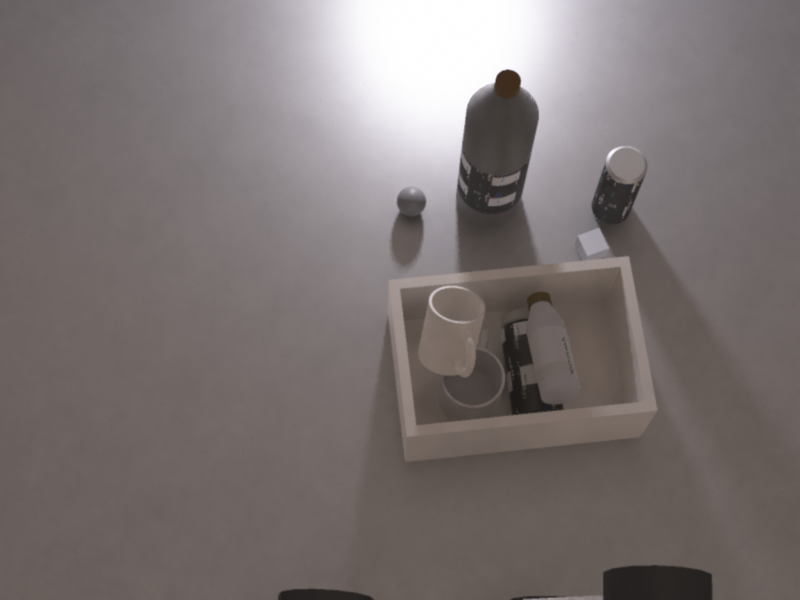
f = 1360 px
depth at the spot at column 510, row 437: 1.66 m
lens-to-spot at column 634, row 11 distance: 1.96 m
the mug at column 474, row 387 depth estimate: 1.74 m
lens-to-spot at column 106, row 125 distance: 1.88 m
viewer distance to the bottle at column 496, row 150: 1.63 m
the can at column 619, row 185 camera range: 1.72 m
